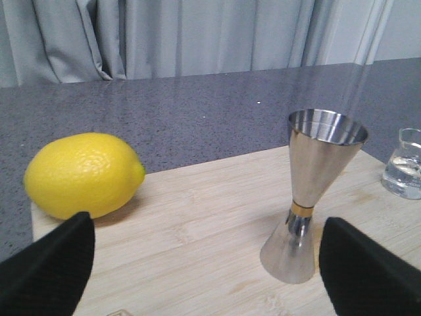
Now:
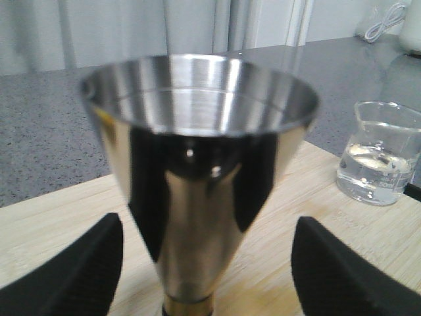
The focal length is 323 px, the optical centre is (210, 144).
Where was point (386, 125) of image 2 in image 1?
[419, 146]
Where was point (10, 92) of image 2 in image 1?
[145, 93]
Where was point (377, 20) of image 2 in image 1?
out of view
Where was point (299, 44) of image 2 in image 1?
[367, 62]
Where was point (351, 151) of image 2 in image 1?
[394, 161]
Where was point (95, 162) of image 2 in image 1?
[213, 149]
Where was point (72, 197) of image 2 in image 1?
[211, 167]
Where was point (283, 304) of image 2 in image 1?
hidden
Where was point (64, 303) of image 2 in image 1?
on the gripper
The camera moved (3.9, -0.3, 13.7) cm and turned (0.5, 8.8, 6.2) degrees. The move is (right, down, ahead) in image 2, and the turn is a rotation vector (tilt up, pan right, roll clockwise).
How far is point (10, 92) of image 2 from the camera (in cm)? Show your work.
Match in image 1: (145, 93)
Lens distortion: small
With the camera's turn undone = (145, 93) rotated by (-0.5, -8.8, -6.2) degrees = (86, 104)
Parallax in x = 86 - 10 = 76 px
Pixels from centre = 86 - 210 = -124 px
Depth = (focal length * move right - pixels from centre * move ahead) / parallax = (323 * 3.9 - (-124) * 13.7) / 76 = (1259.7 - (-1698.8)) / 76 = 2958.5 / 76 = 38.9 cm
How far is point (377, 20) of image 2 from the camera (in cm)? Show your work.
Match in image 1: out of view, so can't triangulate
Estimated depth ~ 95.1 cm
